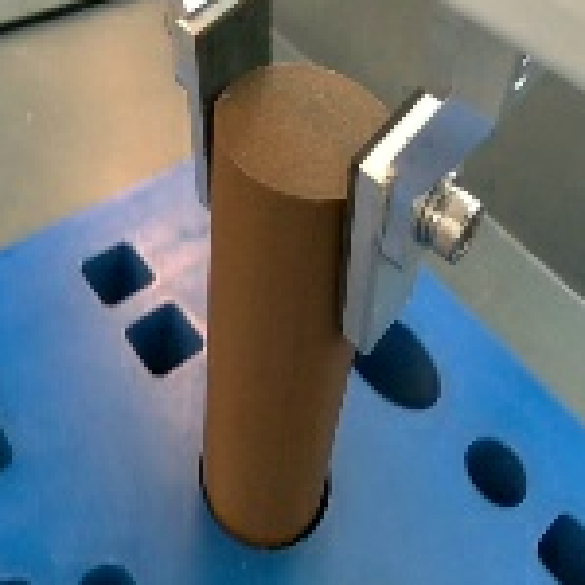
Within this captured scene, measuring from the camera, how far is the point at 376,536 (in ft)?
0.630

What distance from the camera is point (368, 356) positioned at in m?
0.268

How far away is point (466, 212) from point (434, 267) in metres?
0.248

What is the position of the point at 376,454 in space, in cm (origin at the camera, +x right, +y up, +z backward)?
(2.9, -4.2, -21.0)

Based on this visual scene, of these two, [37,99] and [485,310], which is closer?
[485,310]

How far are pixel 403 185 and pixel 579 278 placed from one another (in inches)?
11.30

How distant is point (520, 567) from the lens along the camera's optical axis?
0.638 ft

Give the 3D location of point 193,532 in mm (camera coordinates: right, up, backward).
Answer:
(-31, -55, -182)

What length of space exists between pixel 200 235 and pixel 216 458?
4.17 inches

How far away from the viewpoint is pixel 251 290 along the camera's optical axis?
13.4cm

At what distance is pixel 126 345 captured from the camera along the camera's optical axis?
0.220m

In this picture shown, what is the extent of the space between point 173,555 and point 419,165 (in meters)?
0.115

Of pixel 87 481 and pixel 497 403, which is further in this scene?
pixel 497 403

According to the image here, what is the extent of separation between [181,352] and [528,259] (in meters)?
0.231

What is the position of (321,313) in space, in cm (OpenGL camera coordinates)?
(0.6, -0.4, -13.6)

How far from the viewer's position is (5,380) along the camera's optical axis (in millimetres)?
202

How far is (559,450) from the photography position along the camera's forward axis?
22.6 centimetres

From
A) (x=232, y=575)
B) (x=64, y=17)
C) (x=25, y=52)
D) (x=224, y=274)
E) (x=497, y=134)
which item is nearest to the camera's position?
(x=224, y=274)

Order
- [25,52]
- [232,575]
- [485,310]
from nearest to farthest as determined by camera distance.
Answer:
[232,575] → [485,310] → [25,52]

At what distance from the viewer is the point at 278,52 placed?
47.6 centimetres

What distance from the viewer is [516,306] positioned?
1.142 ft

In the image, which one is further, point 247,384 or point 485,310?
point 485,310

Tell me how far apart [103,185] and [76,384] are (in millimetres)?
165
